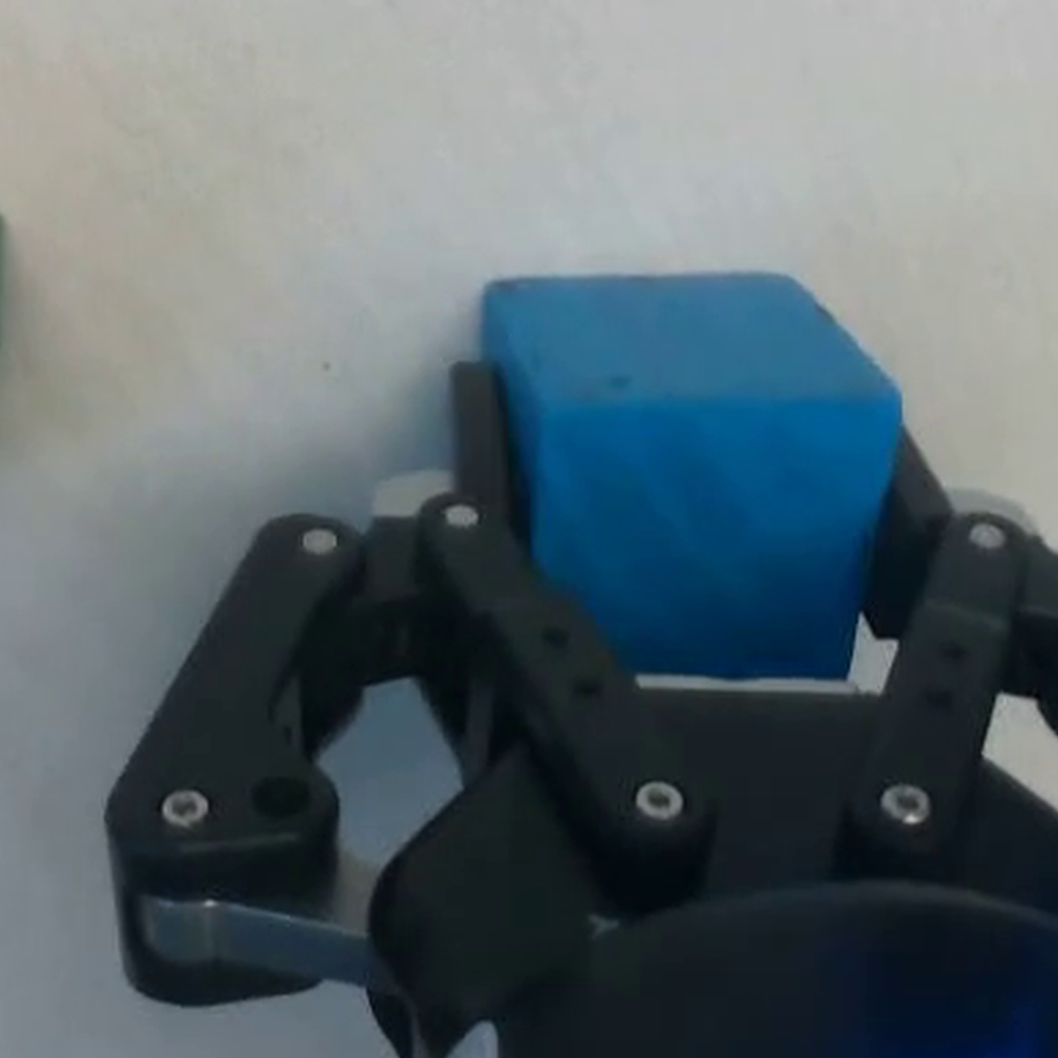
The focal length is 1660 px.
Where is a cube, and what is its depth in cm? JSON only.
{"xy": [703, 427], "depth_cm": 20.7}
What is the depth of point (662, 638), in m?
0.221
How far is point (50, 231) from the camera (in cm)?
23.7
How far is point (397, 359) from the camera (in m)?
0.258
